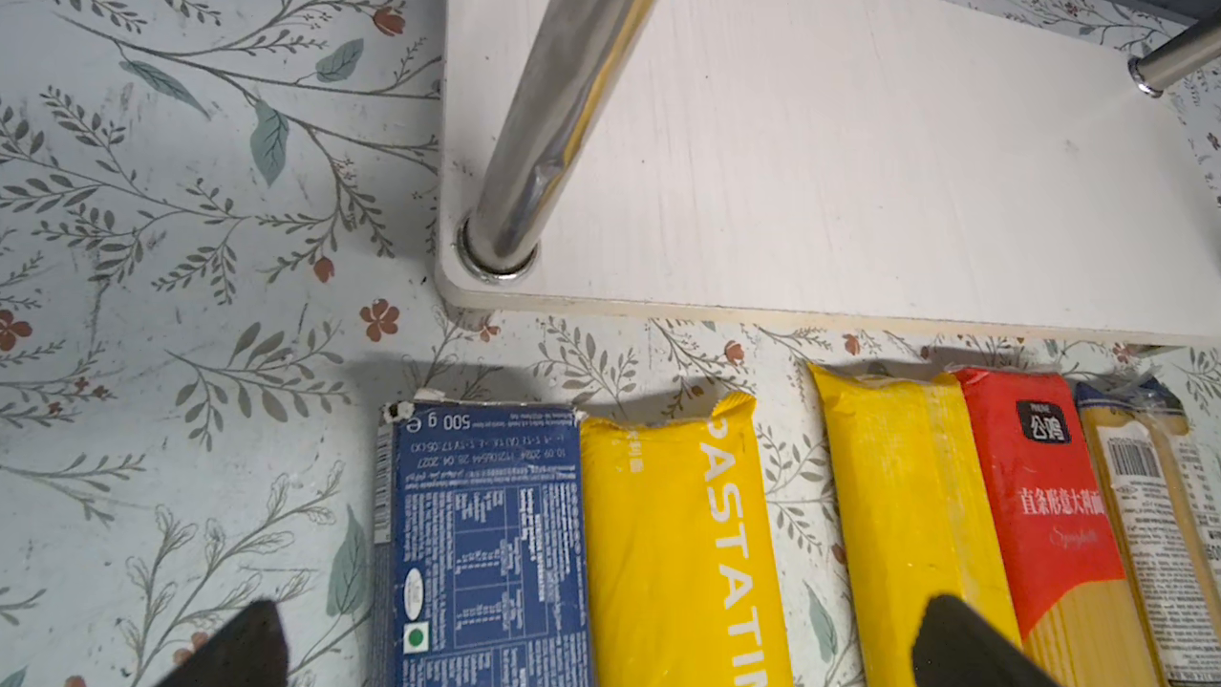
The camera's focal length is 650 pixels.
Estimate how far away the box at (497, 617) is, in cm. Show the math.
Real size: about 7.4 cm
Opposite edges: (372, 617), (588, 617)
Size in the image = 588 - 372 = 216 px
Depth = focal length * real size / size in the image = 650 * 7.4 / 216 = 22.3 cm
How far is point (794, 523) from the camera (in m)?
0.310
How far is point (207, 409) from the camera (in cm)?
24.4
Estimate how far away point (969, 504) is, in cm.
31.4
